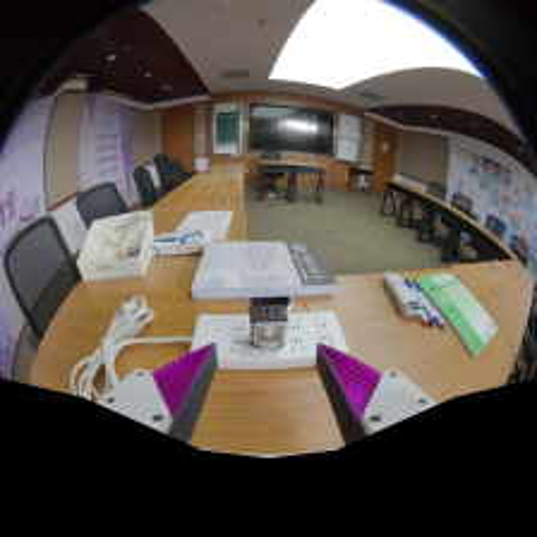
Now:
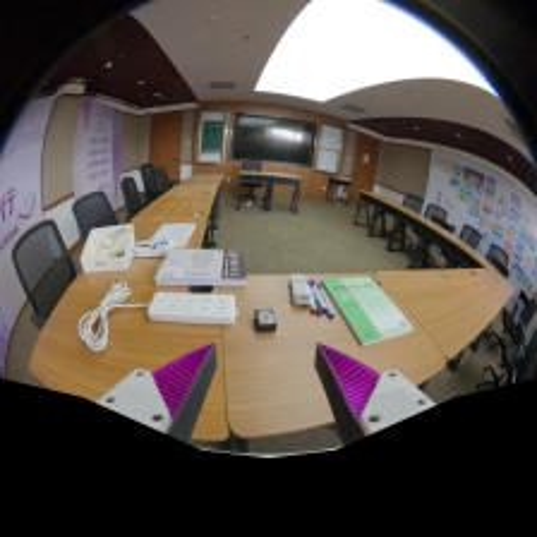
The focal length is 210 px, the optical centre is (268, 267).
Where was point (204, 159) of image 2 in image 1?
[220, 151]
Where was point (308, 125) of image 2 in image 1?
[324, 114]
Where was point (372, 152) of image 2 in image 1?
[391, 140]
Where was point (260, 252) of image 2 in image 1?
hidden
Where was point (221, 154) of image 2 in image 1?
[238, 146]
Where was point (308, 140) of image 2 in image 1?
[326, 129]
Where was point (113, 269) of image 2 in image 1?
[124, 275]
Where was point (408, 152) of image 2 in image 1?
[426, 140]
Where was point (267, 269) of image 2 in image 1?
hidden
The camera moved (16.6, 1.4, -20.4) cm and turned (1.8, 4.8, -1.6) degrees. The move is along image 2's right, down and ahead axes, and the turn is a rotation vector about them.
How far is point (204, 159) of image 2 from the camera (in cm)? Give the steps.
Match in image 1: (220, 151)
Lens distortion: too large to triangulate
Depth by eye: about 485.6 cm
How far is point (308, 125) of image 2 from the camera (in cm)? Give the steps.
Match in image 1: (324, 114)
Lens distortion: too large to triangulate
Depth by eye: about 476.5 cm
